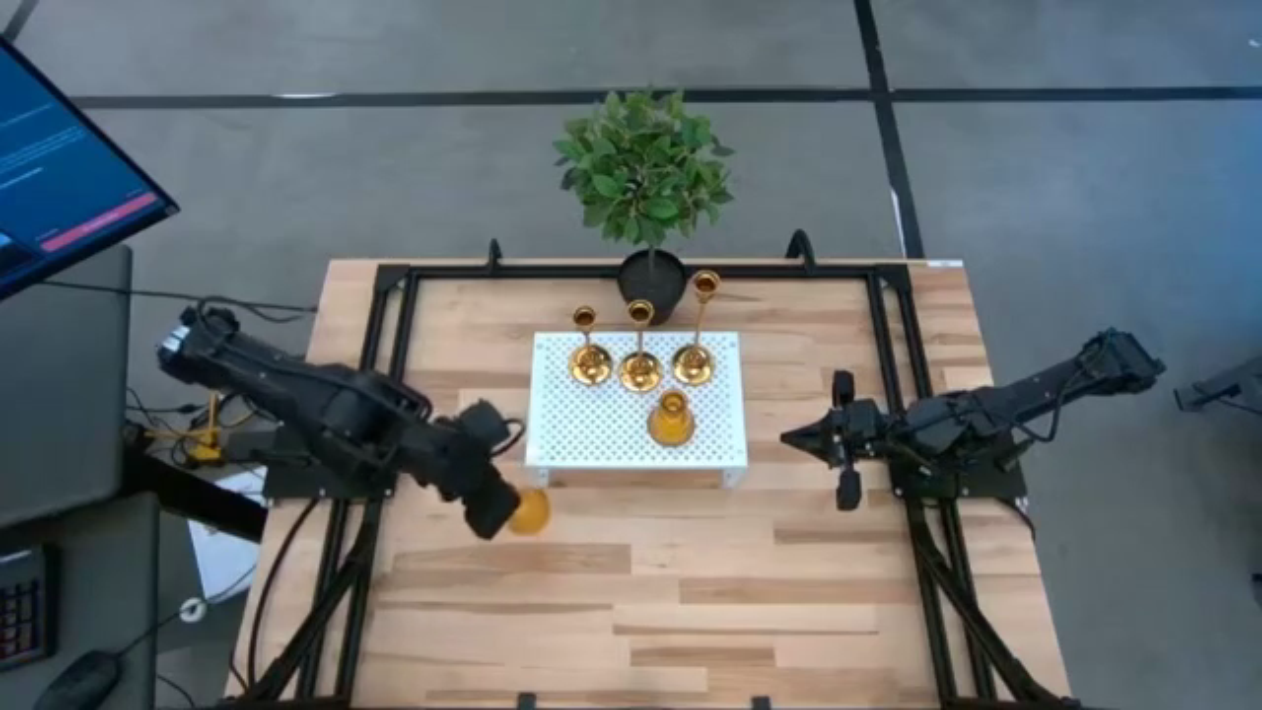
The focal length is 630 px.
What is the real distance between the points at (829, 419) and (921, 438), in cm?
12.9
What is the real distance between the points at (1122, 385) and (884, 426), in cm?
32.2
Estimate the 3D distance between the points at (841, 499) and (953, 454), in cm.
21.2
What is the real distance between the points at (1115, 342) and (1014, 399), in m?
0.189
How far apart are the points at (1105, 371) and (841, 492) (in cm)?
37.5
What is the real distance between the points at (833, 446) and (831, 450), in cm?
0.6
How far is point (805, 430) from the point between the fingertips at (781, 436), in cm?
3.4
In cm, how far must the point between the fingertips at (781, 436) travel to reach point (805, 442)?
3.6
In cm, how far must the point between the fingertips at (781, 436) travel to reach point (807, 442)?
3.8
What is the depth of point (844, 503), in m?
0.818
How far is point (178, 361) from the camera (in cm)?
69.7
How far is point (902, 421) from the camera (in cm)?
83.6
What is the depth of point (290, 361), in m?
0.617
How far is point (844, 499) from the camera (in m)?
0.805
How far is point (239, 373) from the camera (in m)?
0.626
